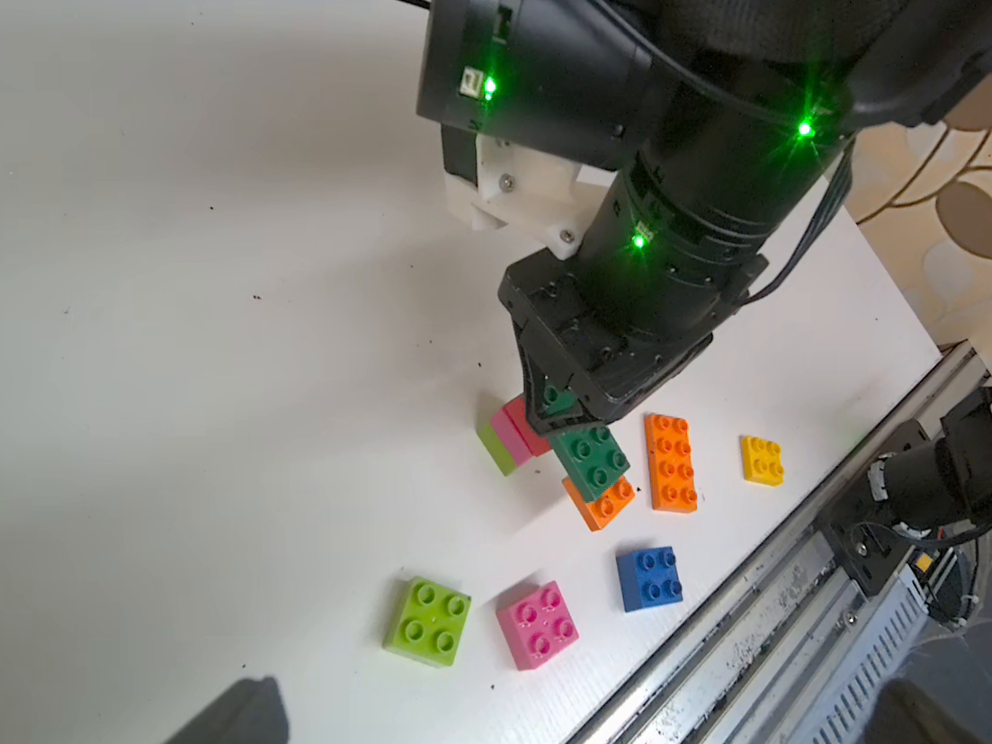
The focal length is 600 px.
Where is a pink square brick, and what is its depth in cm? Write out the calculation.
Location: (540, 628)
Opposite edges: (507, 640), (569, 614)
Size in the image = sqrt((569 - 507)^2 + (640 - 614)^2) = 67 px
Physical size: about 3.5 cm
Depth = focal length * physical size / size in the image = 600 * 3.5 / 67 = 31.3 cm
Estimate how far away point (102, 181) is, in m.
0.31
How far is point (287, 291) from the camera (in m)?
0.34
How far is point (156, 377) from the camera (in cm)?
29.1
